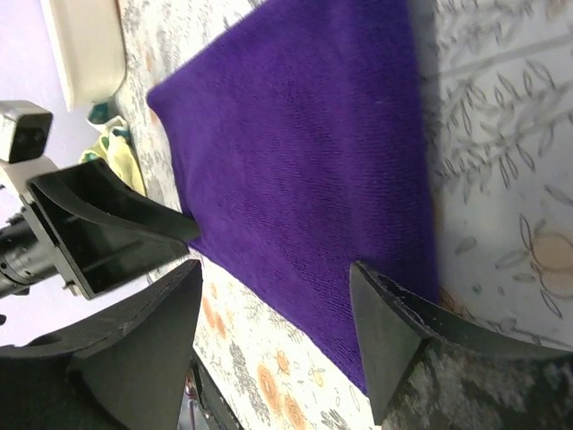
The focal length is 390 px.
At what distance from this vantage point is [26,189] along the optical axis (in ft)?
0.937

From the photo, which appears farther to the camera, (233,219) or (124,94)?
(124,94)

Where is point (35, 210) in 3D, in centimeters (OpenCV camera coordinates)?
(-18.8, -0.4, 28.3)

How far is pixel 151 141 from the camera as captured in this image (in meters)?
0.493

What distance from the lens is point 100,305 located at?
33.55 inches

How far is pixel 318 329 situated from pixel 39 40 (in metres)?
0.818

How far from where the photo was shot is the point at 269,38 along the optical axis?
0.173 meters

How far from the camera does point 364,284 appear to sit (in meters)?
0.121

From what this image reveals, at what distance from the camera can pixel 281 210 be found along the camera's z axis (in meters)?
0.200

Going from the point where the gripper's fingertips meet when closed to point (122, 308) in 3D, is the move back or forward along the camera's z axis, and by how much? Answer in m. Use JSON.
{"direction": "back", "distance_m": 0.057}

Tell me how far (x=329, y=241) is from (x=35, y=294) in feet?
2.732

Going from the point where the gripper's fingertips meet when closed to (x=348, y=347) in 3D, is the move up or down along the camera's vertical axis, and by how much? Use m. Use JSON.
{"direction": "down", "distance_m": 0.040}

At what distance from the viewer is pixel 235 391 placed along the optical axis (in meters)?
0.400

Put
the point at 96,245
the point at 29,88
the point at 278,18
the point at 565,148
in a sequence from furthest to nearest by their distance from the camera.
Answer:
the point at 29,88 → the point at 96,245 → the point at 278,18 → the point at 565,148

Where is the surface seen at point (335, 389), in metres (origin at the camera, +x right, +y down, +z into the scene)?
(0.026, 0.094, 0.208)

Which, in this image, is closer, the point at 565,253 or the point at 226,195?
the point at 565,253

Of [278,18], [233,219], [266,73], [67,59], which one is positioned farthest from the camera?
[67,59]

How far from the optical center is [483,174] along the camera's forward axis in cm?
10.7

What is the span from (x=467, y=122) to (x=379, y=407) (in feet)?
0.266

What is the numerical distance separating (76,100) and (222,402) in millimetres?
451

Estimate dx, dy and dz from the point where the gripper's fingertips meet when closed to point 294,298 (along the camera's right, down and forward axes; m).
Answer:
(0.008, 0.025, 0.057)

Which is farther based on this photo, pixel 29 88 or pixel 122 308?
pixel 29 88

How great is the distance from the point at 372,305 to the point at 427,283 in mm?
31

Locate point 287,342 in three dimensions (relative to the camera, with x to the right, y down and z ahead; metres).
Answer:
(0.001, 0.083, 0.250)

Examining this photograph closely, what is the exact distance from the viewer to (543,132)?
91mm

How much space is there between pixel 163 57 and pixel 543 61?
13.49 inches

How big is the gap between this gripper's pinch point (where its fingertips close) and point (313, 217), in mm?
36
